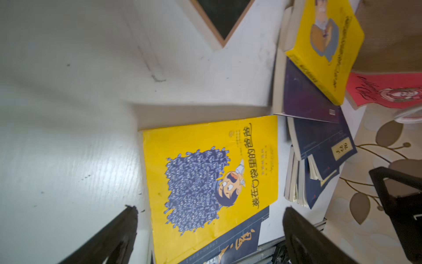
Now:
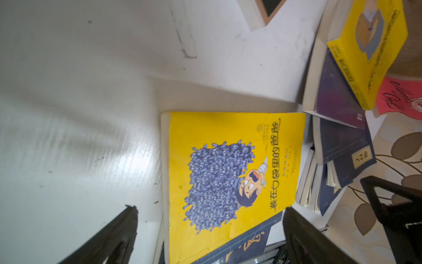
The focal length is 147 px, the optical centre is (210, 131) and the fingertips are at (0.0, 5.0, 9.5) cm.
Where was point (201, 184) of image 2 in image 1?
[180, 190]
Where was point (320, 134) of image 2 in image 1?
[295, 132]
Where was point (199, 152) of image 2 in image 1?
[174, 161]
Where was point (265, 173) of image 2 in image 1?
[243, 174]
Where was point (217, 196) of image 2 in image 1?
[197, 199]
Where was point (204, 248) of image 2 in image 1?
[189, 248]
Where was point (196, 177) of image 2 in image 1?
[174, 183]
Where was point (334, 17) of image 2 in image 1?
[288, 31]
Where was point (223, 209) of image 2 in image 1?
[205, 211]
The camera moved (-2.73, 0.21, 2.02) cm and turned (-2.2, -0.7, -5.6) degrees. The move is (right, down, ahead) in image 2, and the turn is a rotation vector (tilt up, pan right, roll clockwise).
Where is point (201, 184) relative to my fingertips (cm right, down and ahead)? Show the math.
In image 1: (180, 190)
Lens distortion: small
Without the rotation = (180, 190) rotated by (2.2, 0.7, 5.6) degrees = (177, 180)
Disparity in x = 177 - 201 = -24 px
Pixels from centre = 177 - 210 = -33 px
Depth = (focal length × move right - pixels from centre × move ahead) / disparity = (147 × (-2.73) - (-33) × 2.02) / (-24) = (-401.31 - (-66.66)) / (-24) = -334.65 / (-24) = 13.9 cm
Right of the camera ≈ -0.8 cm
Down from the camera ≈ 4.7 cm
Offset = (right, down, depth) - fingertips = (-0.8, 4.7, 13.9) - (0.0, 5.0, 9.5) = (-0.8, -0.3, 4.4) cm
Is that point where the fingertips would close? no
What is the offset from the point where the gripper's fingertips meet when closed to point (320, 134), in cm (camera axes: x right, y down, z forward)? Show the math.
In image 1: (295, 132)
Lens distortion: small
Without the rotation = (295, 132) rotated by (2.2, 0.7, 5.6) degrees = (297, 135)
Disparity in x = 297 - 320 = -23 px
Pixels from centre = 297 - 210 = 87 px
Depth = (focal length × move right - pixels from centre × move ahead) / disparity = (147 × (-2.73) - 87 × 2.02) / (-23) = (-401.31 - 175.74) / (-23) = -577.05 / (-23) = 25.1 cm
Right of the camera = (x - centre x) × depth / focal length = (320 - 210) × 25.1 / 147 = 18.8 cm
Down from the camera = (y - centre y) × depth / focal length = (134 - 131) × 25.1 / 147 = 0.5 cm
Offset = (right, down, depth) - fingertips = (18.8, 0.5, 25.1) - (0.0, 5.0, 9.5) = (18.8, -4.5, 15.6) cm
Is that point where the fingertips would close? no
